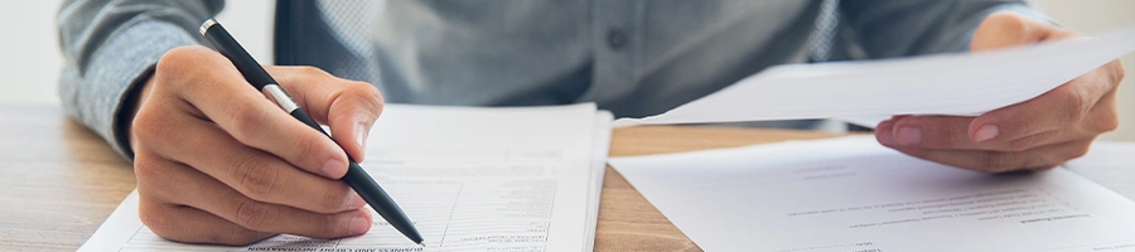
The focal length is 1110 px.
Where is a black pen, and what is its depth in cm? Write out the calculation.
Location: (299, 112)
Opposite edges: (206, 22), (423, 243)
Size in pixels = sqrt((423 - 206)^2 + (243 - 22)^2) = 310 px
True size: about 12.8 cm
Depth = focal length * true size / size in pixels = 1110 * 12.8 / 310 = 45.8 cm
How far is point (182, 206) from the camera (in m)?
0.470
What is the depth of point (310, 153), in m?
0.435
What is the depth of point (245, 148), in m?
0.449
